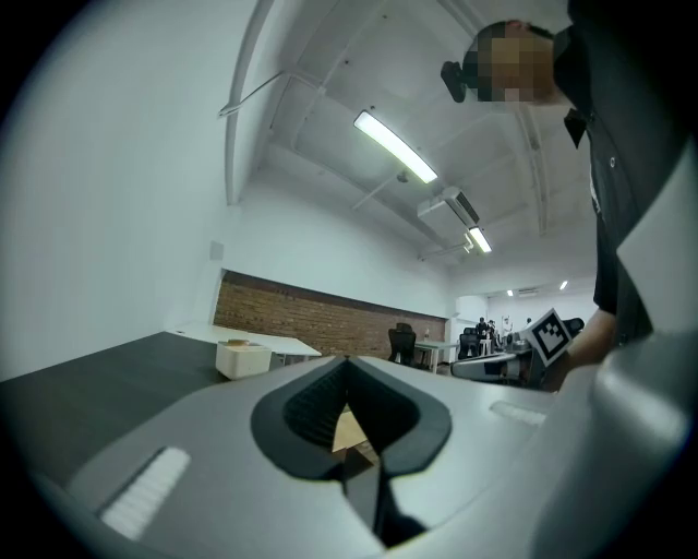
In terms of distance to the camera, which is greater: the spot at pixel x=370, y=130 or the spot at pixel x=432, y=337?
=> spot at pixel x=432, y=337
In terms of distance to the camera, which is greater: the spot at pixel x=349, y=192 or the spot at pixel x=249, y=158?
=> spot at pixel x=349, y=192
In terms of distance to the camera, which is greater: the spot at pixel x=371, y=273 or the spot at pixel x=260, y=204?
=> spot at pixel x=371, y=273
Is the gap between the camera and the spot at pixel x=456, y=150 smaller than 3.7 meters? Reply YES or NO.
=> YES
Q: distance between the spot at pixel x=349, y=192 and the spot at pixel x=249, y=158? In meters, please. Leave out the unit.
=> 1.5
